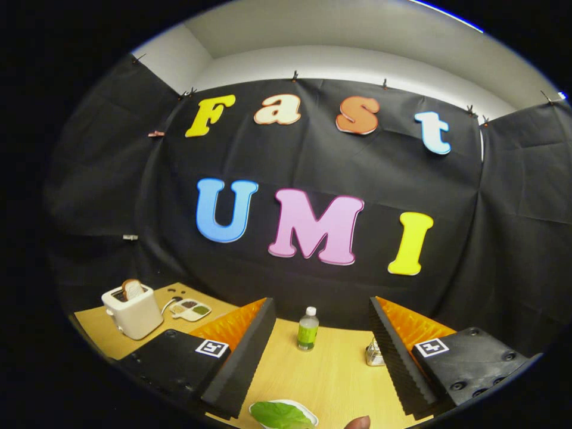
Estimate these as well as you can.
What's the depth to the white cap near (311,311) (mm)?
523
Find the depth of the white divided dish near (190,308). (in mm)
677
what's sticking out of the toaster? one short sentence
A slice of bread is sticking out of the toaster.
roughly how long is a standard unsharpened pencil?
About 19 cm
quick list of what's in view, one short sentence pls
A toaster with bread, a divided dish, a small bottle, a green leaf-like item on a white dish, two gripper fingers, and colourful letters on a black curtain.
ok so pixel (376,171) and pixel (304,330), which one is further away from the camera in this shot
pixel (376,171)
For this image, determine the depth of pixel (260,158). (in mm)
862
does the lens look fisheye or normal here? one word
Fisheye
